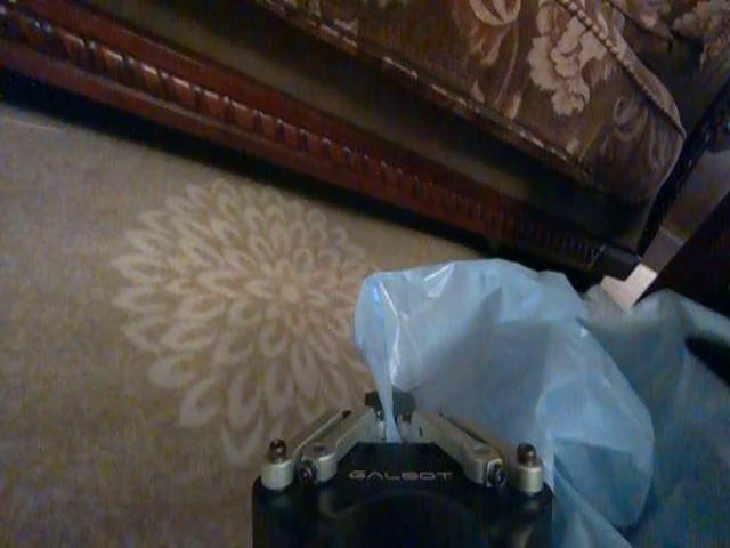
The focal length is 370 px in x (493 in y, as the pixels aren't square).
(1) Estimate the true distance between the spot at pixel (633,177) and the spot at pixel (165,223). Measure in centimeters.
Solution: about 97.1cm
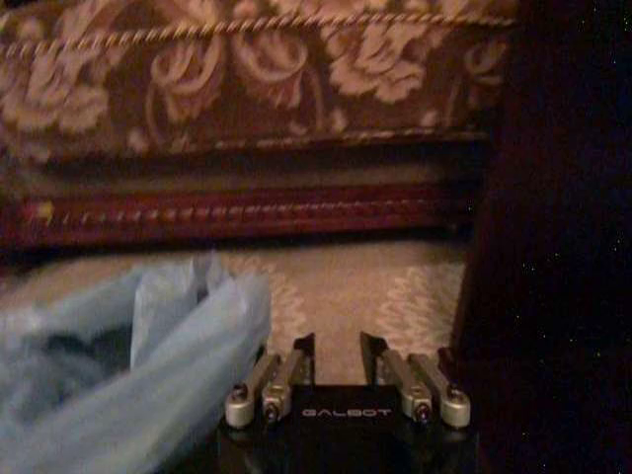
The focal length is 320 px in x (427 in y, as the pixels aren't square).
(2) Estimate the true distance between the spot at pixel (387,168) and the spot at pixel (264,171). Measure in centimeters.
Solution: about 29.9cm
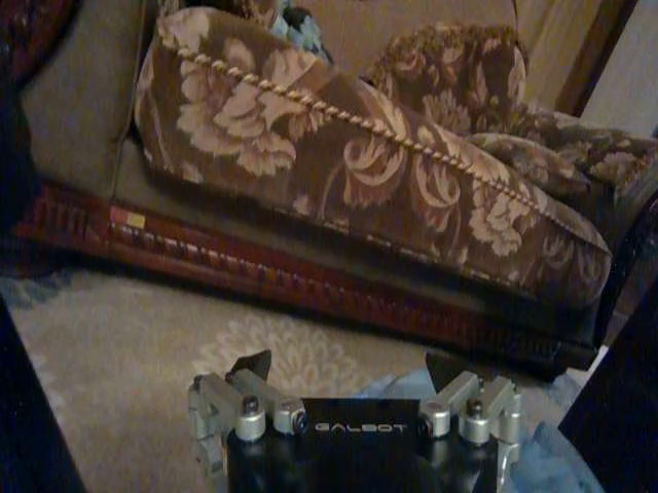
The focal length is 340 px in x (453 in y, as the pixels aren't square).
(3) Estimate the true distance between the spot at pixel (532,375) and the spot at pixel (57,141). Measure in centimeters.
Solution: about 150.7cm
